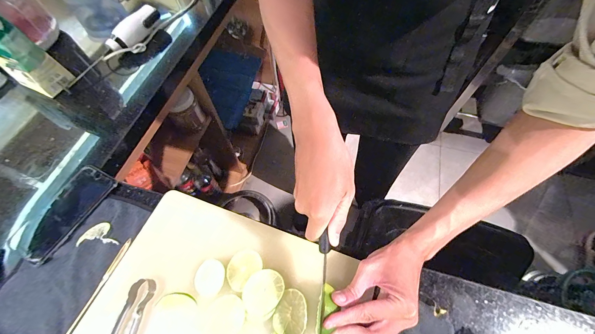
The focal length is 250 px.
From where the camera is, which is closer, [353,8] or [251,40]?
[353,8]

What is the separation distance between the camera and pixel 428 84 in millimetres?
485

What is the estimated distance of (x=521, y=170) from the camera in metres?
0.28

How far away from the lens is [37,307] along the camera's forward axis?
0.33 m

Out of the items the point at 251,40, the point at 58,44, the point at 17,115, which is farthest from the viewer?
the point at 251,40

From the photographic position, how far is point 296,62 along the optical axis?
294 millimetres

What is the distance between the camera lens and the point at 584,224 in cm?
106.3

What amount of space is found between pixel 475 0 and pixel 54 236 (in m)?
0.71

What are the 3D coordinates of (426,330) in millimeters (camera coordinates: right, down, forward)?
(163, 206, 318)

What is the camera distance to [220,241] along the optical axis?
37.3 cm

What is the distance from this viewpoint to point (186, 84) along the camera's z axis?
635 millimetres

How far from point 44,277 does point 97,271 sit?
0.233ft

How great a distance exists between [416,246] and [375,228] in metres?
0.24

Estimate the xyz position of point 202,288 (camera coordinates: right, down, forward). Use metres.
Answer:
(-0.122, 0.156, 0.322)

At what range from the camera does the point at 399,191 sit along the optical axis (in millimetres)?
1237

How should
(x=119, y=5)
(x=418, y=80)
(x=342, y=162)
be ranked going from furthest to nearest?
(x=119, y=5) → (x=418, y=80) → (x=342, y=162)

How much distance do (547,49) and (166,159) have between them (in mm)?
1465

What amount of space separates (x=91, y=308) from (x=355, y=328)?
1.101 feet

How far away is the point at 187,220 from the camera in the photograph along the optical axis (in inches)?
15.36

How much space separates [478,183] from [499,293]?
6.41 inches

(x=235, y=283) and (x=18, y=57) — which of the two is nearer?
(x=235, y=283)

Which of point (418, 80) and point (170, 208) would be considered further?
point (418, 80)

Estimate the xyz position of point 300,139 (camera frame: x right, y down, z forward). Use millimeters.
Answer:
(4, -31, 279)
